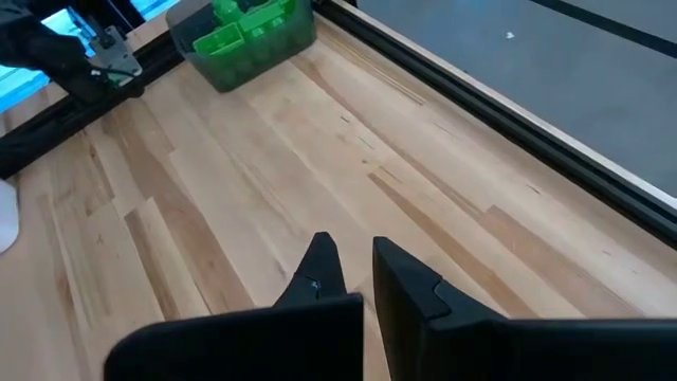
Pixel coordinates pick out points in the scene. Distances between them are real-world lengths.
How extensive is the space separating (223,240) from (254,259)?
1.91 inches

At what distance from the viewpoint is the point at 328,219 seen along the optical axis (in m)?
0.377

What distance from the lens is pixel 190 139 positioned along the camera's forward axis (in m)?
0.486

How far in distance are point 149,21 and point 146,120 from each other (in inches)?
10.79

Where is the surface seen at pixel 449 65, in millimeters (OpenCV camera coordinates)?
(131, -159, 434)

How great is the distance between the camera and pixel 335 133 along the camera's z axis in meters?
0.433

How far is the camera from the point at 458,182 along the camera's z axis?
36.4 centimetres

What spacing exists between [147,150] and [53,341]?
0.837 feet

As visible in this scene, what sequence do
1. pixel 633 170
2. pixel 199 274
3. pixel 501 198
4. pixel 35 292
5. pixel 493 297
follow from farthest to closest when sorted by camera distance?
1. pixel 633 170
2. pixel 35 292
3. pixel 199 274
4. pixel 501 198
5. pixel 493 297

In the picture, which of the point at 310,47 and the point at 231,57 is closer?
the point at 231,57

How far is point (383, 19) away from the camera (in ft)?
6.042

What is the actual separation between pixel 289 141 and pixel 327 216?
12.3cm

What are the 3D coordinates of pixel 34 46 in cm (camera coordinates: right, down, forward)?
(-41.1, -19.1, 45.2)

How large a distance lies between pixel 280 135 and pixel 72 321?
12.58 inches

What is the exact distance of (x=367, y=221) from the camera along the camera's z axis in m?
0.366

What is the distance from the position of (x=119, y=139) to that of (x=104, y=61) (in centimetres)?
14.7

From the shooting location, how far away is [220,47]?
46.6 cm

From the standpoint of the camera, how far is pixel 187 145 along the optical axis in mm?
481

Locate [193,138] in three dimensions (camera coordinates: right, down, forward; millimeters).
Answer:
(-215, -75, 486)

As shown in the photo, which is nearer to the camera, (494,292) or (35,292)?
(494,292)

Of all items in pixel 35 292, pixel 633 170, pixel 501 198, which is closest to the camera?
pixel 501 198

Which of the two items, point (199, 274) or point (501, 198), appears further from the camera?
point (199, 274)

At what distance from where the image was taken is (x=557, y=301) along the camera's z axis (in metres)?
0.292
